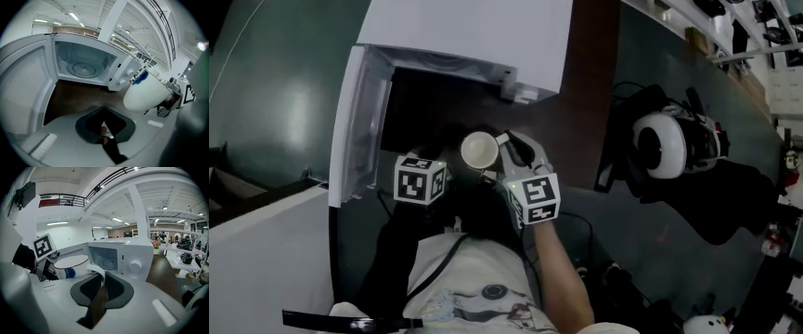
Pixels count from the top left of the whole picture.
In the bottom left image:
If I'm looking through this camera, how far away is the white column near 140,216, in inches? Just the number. 30.4
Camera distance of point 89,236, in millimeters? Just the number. 3770
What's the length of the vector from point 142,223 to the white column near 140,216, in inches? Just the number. 6.5
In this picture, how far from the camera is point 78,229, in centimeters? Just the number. 310.3
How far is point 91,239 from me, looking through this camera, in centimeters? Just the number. 387.4
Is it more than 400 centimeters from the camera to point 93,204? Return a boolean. false
